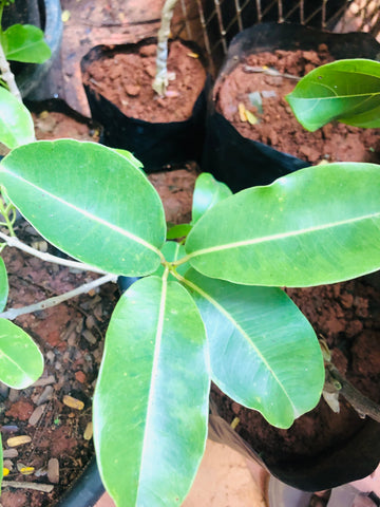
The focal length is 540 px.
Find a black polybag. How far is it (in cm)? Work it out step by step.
Location: (148, 133)
Edge pixels: (81, 69), (198, 161)
Size in the image = sqrt((198 - 81)^2 + (161 - 69)^2) = 149 px
Physical size: about 17.9 cm
Distance from the camera = focal length * physical size / size in the image = 540 * 17.9 / 149 = 64.9 cm
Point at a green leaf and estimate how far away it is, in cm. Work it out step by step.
Location: (260, 348)
Edge pixels: (192, 269), (306, 411)
Size in the image = sqrt((306 - 192)^2 + (411 - 269)^2) = 182 px
Physical size: about 12.0 cm
Distance from the camera = focal length * physical size / size in the image = 540 * 12.0 / 182 = 35.6 cm
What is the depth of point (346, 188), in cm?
34.2
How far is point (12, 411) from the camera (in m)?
0.478
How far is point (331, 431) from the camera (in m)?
0.516
